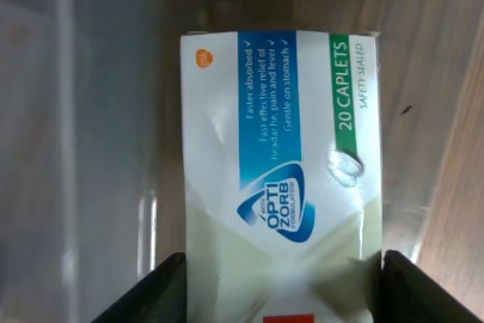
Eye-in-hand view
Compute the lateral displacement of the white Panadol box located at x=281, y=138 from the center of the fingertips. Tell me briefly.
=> Just about 0.1 centimeters to the left.
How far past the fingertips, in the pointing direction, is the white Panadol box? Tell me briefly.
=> About 0.9 centimeters.
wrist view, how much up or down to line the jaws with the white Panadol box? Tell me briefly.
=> Approximately 3.2 centimeters up.
